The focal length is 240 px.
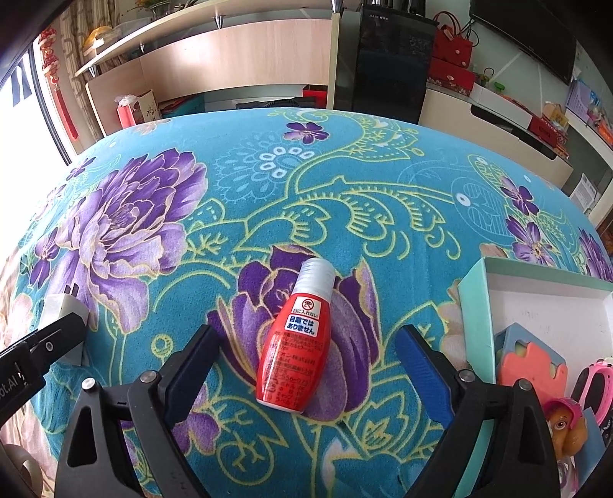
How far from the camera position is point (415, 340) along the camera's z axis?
0.092 meters

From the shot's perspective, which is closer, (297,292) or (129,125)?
(297,292)

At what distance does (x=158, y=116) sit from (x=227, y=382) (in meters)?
1.470

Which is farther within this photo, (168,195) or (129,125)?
(129,125)

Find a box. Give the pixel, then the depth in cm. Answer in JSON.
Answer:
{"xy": [475, 307], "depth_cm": 9.8}

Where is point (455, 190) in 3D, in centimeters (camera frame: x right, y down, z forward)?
(13.1, -6.3, 16.8)

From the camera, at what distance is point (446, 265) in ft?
0.434

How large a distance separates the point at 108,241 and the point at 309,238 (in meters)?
0.163

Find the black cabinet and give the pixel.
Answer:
[387, 58]

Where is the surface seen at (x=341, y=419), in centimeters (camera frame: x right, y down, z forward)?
(1.6, 7.1, 8.9)

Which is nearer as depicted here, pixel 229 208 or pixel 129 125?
pixel 229 208

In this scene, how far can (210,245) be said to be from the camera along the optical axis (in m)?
0.137

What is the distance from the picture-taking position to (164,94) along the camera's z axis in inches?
39.97

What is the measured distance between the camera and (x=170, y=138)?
22.6cm

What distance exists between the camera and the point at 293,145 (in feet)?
0.631

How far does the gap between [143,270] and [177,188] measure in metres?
0.081

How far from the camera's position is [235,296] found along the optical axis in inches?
4.75

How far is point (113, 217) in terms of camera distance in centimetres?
15.6

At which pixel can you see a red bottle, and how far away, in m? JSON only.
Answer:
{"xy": [293, 345], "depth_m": 0.093}

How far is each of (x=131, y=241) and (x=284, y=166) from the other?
135mm
